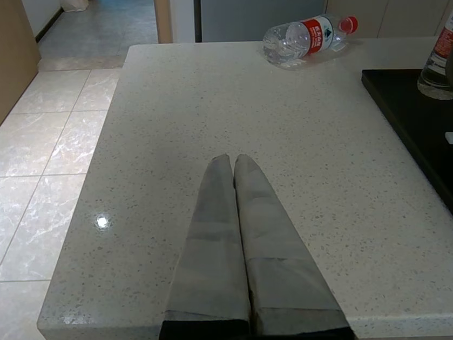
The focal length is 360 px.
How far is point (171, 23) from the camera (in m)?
2.22
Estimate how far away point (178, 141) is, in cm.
48.7
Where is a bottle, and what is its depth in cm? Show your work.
Position in the image: (296, 39)
Endpoints: (306, 19), (314, 52)
Size in the image = √((314 - 306)² + (52 - 19)²) = 34 px
Real size ≈ 6.1 cm
Distance from the camera = focal length × real size / size in the image = 360 × 6.1 / 34 = 64.6 cm
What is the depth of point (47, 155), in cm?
198.2
